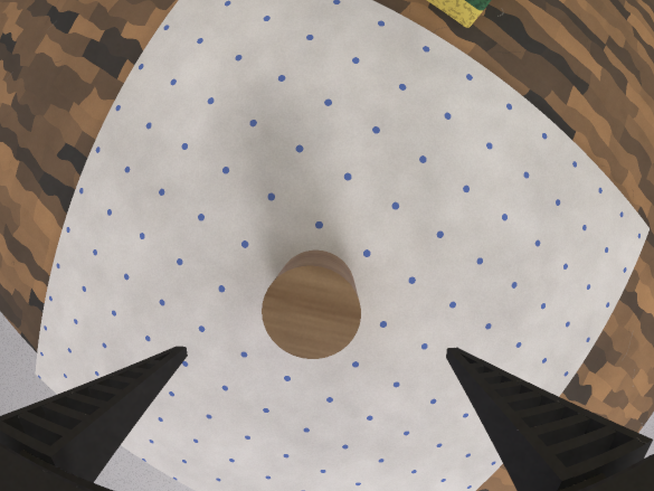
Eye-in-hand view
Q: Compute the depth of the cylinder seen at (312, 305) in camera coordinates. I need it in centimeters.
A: 11.2 cm
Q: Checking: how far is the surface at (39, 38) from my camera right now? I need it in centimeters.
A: 13.1 cm
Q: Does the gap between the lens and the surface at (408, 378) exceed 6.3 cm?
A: yes
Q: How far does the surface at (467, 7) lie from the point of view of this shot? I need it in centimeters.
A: 11.3 cm
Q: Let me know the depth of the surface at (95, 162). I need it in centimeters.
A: 14.1 cm
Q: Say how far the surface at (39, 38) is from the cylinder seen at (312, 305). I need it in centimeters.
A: 24.8 cm
